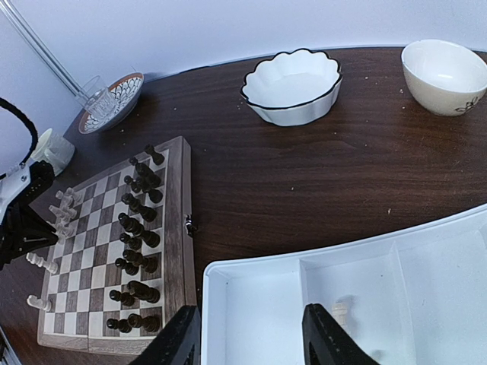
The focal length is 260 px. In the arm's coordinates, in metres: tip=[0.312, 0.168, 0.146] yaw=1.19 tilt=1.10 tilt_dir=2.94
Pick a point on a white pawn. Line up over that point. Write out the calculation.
White pawn: at (42, 304)
Where the gripper would land: (305, 332)
Gap right in the picture ≈ -0.356 m
Gap up in the picture ≈ 0.008 m
Picture right, in the arm's axes = (cos(yaw), sin(yaw)) = (cos(1.19), sin(1.19)) = (0.372, 0.928)
Picture up, in the arm's axes = (-sin(yaw), cos(yaw)) = (-0.928, 0.372)
Move = gap right * picture right + gap up * picture up = -0.356 * (0.372, 0.928) + 0.008 * (-0.928, 0.372) = (-0.140, -0.327) m
Target = tip + move = (0.312, 0.168) + (-0.140, -0.327) = (0.172, -0.159) m
Length of the move = sqrt((-0.140)^2 + (-0.327)^2) = 0.356 m
Lined up before moving (within 0.02 m)? 0.356 >= 0.02, so no
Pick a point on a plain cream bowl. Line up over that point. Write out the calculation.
Plain cream bowl: at (445, 75)
Where the gripper would land: (305, 332)
Gap right in the picture ≈ 0.247 m
Gap up in the picture ≈ 0.253 m
Picture right, in the arm's axes = (cos(yaw), sin(yaw)) = (cos(1.19), sin(1.19)) = (0.372, 0.928)
Picture up, in the arm's axes = (-sin(yaw), cos(yaw)) = (-0.928, 0.372)
Move = gap right * picture right + gap up * picture up = 0.247 * (0.372, 0.928) + 0.253 * (-0.928, 0.372) = (-0.143, 0.323) m
Target = tip + move = (0.312, 0.168) + (-0.143, 0.323) = (0.169, 0.491) m
Length of the move = sqrt((-0.143)^2 + 0.323^2) = 0.353 m
Lined up before moving (within 0.02 m)? 0.353 >= 0.02, so no
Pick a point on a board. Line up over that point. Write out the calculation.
Board: at (73, 325)
Where the gripper would land: (305, 332)
Gap right in the picture ≈ -0.284 m
Gap up in the picture ≈ -0.009 m (measured parallel to the ground, though from here the point appears above the landing spot)
Picture right, in the arm's axes = (cos(yaw), sin(yaw)) = (cos(1.19), sin(1.19)) = (0.372, 0.928)
Picture up, in the arm's axes = (-sin(yaw), cos(yaw)) = (-0.928, 0.372)
Move = gap right * picture right + gap up * picture up = -0.284 * (0.372, 0.928) + (-0.009) * (-0.928, 0.372) = (-0.097, -0.267) m
Target = tip + move = (0.312, 0.168) + (-0.097, -0.267) = (0.215, -0.099) m
Length of the move = sqrt((-0.097)^2 + (-0.267)^2) = 0.284 m
Lined up before moving (within 0.02 m)? 0.284 >= 0.02, so no
